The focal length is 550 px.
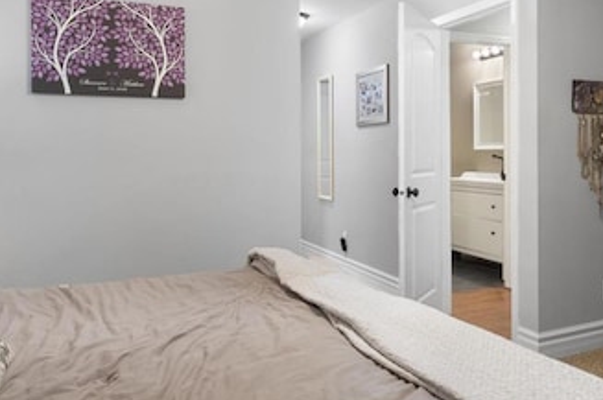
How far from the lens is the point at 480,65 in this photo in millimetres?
5697

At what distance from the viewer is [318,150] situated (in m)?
5.83

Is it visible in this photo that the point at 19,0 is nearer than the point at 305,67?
Yes

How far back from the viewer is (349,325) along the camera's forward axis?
1.60 meters

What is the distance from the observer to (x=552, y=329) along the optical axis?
3.18m

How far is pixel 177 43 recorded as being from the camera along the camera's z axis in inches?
123

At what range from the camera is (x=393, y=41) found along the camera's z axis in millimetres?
4302

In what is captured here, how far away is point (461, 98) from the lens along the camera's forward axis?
19.1 ft

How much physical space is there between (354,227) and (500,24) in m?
2.32

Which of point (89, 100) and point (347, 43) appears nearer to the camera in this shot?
point (89, 100)

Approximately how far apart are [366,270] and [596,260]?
2.03 metres

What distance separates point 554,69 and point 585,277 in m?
1.25

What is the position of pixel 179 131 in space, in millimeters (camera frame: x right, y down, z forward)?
(-688, -402, 3199)

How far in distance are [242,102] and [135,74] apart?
629 mm

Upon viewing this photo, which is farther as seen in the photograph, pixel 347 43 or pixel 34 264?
pixel 347 43

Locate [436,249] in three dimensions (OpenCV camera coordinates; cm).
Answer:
(97, 34, 395)

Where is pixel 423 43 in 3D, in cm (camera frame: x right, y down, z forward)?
(87, -112, 378)

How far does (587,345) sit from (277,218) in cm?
198

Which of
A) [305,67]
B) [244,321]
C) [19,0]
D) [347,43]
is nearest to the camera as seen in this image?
[244,321]

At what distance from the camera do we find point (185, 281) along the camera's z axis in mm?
2285

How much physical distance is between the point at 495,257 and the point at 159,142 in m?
3.29

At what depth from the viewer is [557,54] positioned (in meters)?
3.04

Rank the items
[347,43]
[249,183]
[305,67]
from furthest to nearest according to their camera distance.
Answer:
[305,67], [347,43], [249,183]
